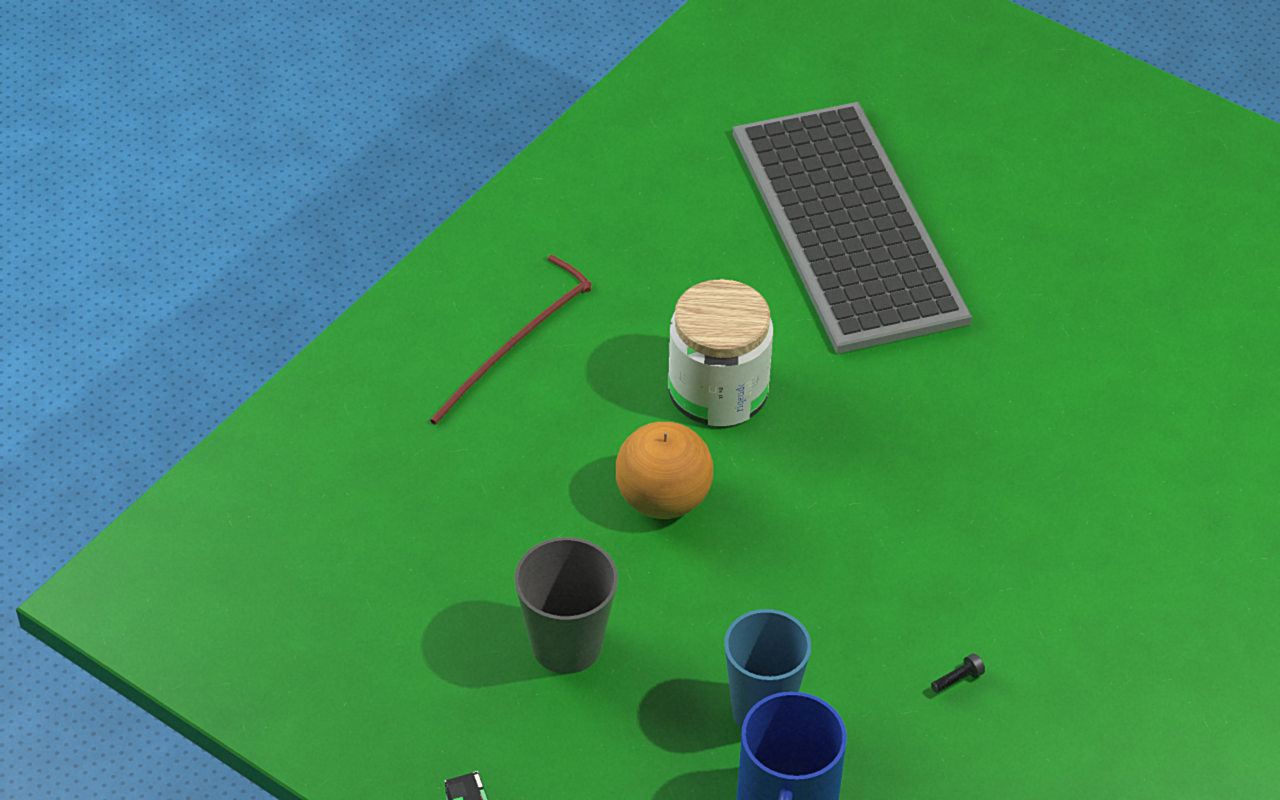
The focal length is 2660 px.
Depth to the bolt near column 958, row 674, please.
a) 3.5ft
b) 7.1ft
b
Depth to the cup near column 764, row 658, please.
a) 7.0ft
b) 14.5ft
a
Depth to the jar near column 720, row 353, please.
a) 16.1ft
b) 5.1ft
c) 7.5ft
d) 10.9ft
c
